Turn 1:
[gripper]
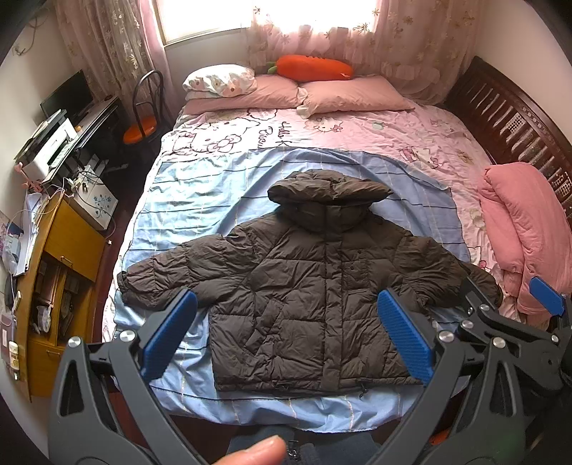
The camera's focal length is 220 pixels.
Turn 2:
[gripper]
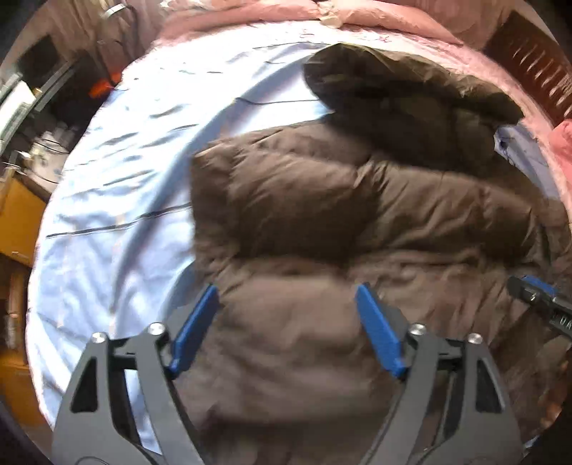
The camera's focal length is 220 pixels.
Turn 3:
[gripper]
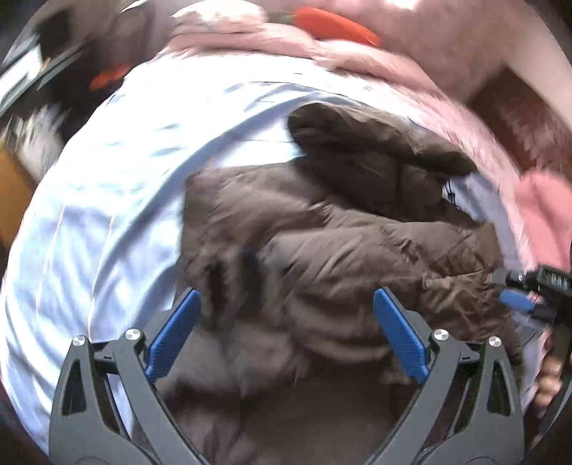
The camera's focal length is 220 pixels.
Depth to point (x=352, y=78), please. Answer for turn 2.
From the look of it, point (x=352, y=78) is 19.1 centimeters from the camera.
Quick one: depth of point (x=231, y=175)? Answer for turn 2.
Point (x=231, y=175) has a depth from the camera of 16.1 centimeters.
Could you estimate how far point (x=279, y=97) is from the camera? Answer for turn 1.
In camera coordinates, point (x=279, y=97) has a depth of 116.3 centimeters.
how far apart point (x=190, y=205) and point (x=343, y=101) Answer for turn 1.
The real-world distance between point (x=190, y=205) and point (x=343, y=101) is approximately 104.5 centimeters.
